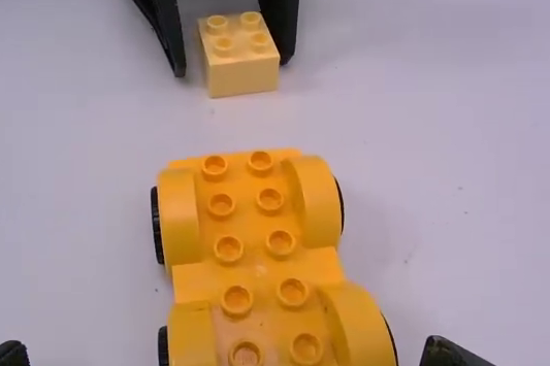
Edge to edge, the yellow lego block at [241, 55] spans 33 mm.
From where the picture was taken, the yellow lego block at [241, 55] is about 178 mm away.
